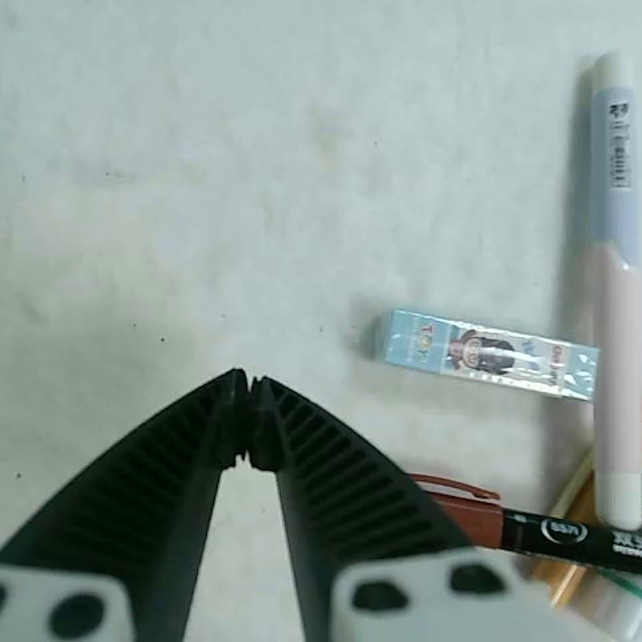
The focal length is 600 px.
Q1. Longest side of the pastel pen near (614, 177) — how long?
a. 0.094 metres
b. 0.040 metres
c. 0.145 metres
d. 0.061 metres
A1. c

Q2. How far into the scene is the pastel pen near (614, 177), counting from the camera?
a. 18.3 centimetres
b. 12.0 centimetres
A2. a

